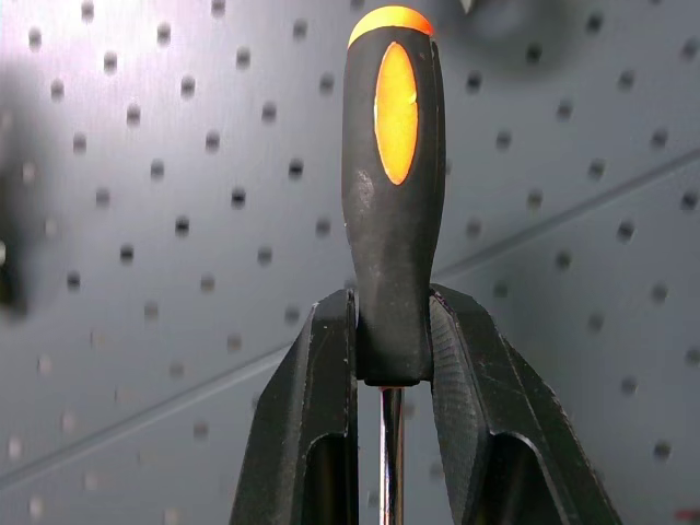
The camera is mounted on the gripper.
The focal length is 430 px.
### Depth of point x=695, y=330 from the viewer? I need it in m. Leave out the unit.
0.174

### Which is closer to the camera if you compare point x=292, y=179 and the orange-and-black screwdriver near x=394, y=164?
orange-and-black screwdriver near x=394, y=164

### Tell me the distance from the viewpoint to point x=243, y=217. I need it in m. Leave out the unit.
0.193

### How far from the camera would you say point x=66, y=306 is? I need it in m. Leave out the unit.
0.198

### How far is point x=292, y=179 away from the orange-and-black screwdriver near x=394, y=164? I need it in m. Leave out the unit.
0.109

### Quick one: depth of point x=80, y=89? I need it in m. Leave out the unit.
0.202

